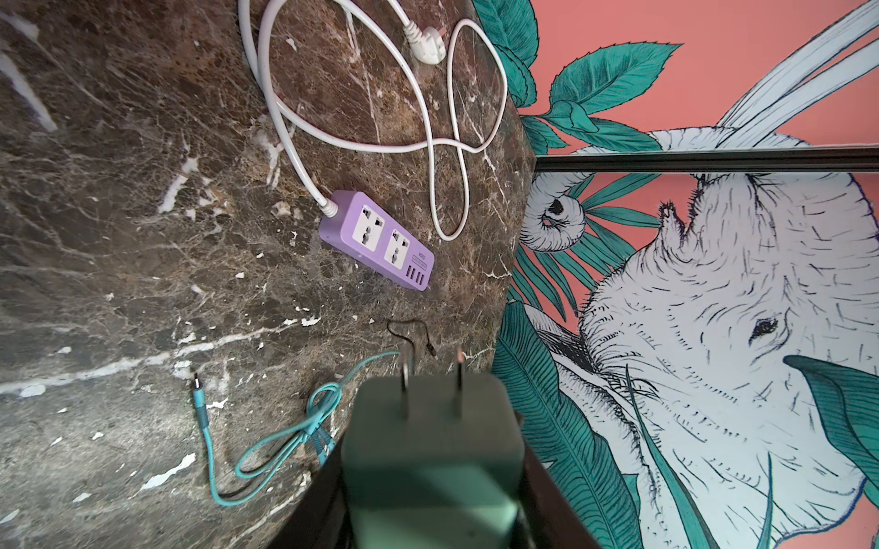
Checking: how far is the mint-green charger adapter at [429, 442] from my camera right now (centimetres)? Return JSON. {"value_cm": 6.7}
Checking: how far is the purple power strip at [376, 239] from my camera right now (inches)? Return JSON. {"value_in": 12.2}
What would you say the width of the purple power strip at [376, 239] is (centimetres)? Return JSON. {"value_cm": 5.3}
